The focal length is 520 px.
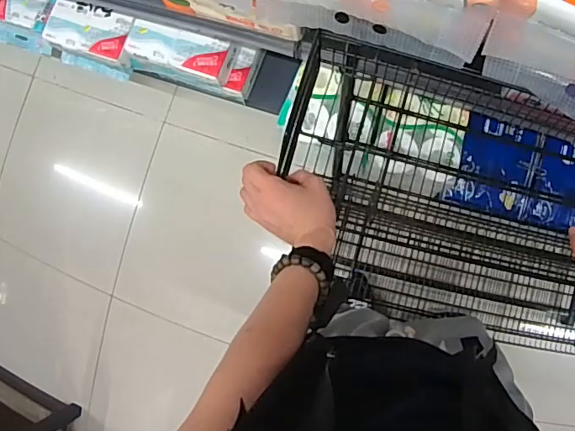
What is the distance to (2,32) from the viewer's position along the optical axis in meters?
1.548

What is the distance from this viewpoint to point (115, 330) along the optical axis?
5.549 ft

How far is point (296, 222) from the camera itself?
2.083 ft

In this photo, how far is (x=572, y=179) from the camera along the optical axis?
118.9 centimetres

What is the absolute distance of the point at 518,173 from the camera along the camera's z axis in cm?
119.7
